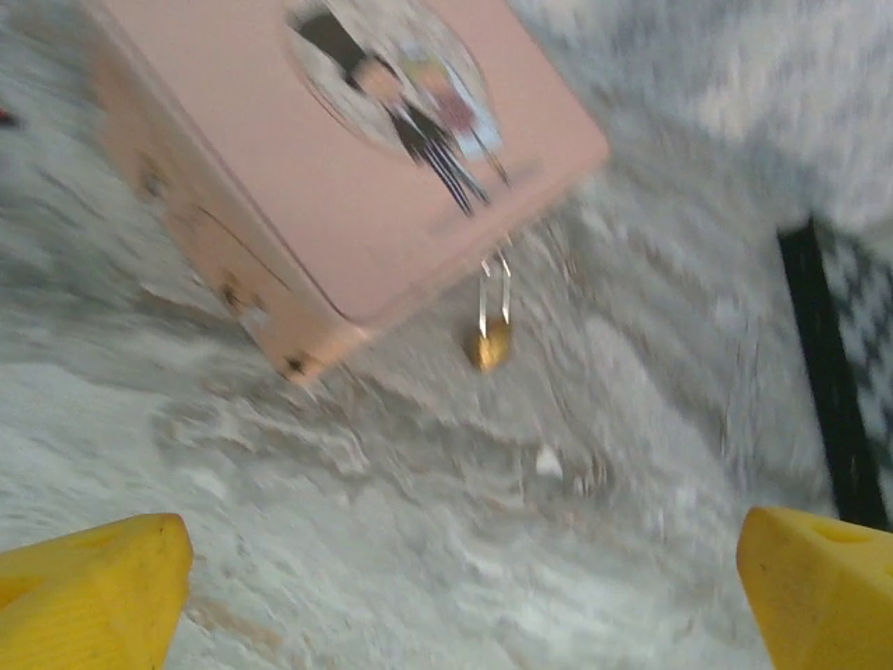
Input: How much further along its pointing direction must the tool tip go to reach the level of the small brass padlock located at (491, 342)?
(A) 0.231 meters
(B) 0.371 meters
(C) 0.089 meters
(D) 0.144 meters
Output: A
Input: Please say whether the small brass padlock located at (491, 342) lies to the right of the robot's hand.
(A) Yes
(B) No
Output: A
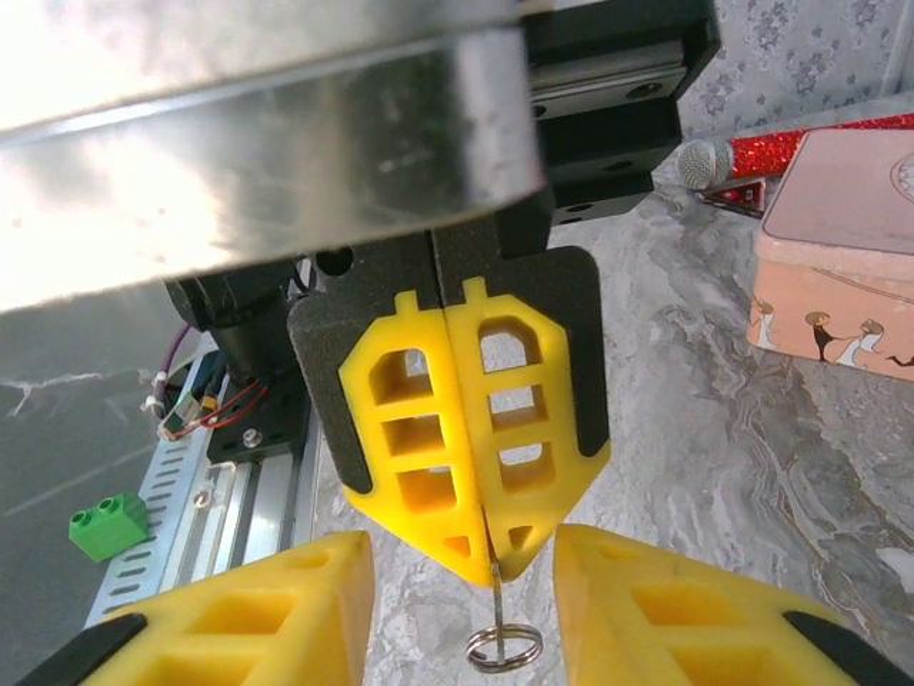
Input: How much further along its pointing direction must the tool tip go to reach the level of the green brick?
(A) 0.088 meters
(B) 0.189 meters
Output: B
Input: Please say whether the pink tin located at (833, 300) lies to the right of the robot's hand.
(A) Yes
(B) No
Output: A
